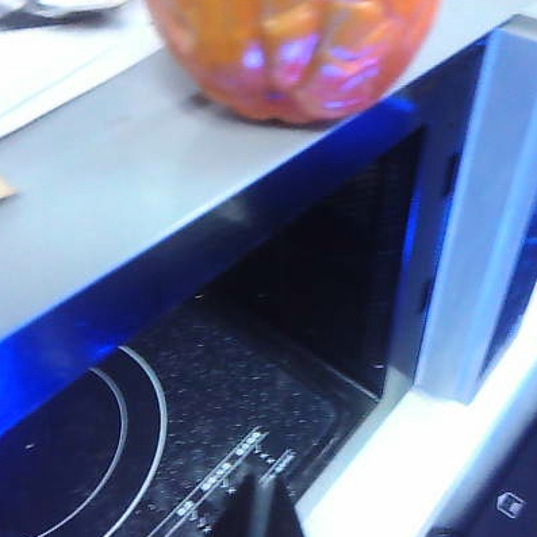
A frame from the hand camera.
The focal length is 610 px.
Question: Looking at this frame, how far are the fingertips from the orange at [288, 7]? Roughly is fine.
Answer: roughly 93mm

